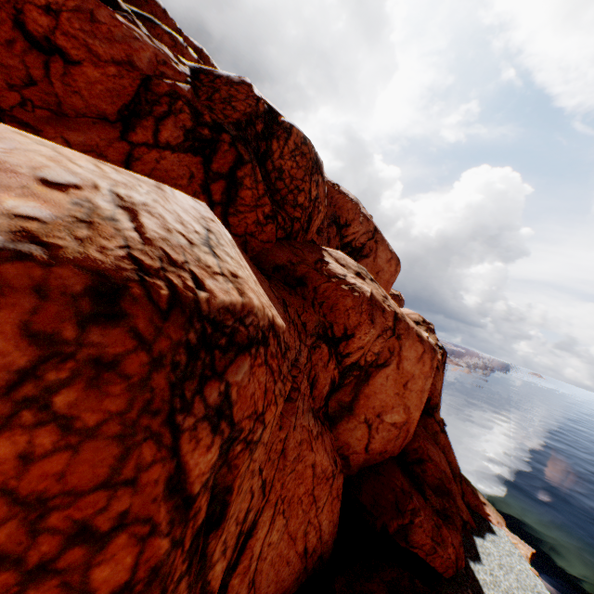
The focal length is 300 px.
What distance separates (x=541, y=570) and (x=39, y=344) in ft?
117

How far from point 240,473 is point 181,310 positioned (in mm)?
4006

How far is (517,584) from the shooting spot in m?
19.1

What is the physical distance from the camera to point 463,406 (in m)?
67.9

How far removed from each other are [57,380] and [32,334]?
0.54 m

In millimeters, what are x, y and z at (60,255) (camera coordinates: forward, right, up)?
(3293, -2619, 458)

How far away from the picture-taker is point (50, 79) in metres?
9.86

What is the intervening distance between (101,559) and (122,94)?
13332mm

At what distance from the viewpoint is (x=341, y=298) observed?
15148 mm

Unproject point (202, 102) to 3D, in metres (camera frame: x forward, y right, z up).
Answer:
(12.66, -4.02, 8.29)

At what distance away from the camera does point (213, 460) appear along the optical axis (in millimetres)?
4676

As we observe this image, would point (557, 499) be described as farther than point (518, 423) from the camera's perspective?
No

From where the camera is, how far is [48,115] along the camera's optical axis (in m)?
9.80

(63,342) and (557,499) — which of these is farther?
(557,499)

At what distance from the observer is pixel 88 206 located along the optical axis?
431cm

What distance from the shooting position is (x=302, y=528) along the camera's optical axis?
38.3ft

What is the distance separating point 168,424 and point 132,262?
86.9 inches

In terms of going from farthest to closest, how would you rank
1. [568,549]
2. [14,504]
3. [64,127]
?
[568,549] > [64,127] > [14,504]

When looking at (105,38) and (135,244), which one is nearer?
(135,244)

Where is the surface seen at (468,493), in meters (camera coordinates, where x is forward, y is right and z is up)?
(26.64, 15.36, -17.61)

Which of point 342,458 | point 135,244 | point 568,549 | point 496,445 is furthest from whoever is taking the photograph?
point 496,445

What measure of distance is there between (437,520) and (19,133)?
24588 millimetres

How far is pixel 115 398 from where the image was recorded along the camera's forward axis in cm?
346
